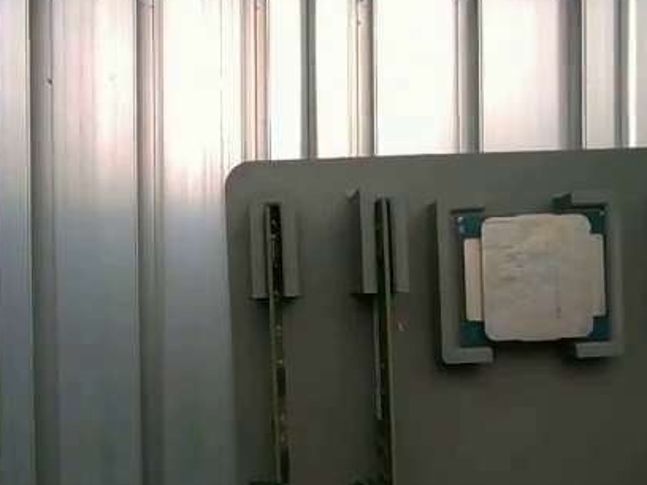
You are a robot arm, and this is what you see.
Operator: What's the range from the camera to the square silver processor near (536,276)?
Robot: In camera coordinates, the square silver processor near (536,276) has a depth of 22.0 cm.
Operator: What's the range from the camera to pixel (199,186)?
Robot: In camera coordinates, pixel (199,186) has a depth of 23.2 cm.
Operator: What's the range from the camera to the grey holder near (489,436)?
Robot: In camera coordinates, the grey holder near (489,436) has a depth of 22.6 cm.
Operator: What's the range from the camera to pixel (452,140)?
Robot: In camera coordinates, pixel (452,140) has a depth of 24.3 cm.
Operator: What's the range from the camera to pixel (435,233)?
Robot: In camera coordinates, pixel (435,233) has a depth of 22.4 cm.
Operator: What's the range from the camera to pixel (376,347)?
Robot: In camera coordinates, pixel (376,347) has a depth of 21.9 cm.
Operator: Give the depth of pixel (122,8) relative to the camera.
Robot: Relative to the camera, pixel (122,8) sits at a depth of 23.6 cm.
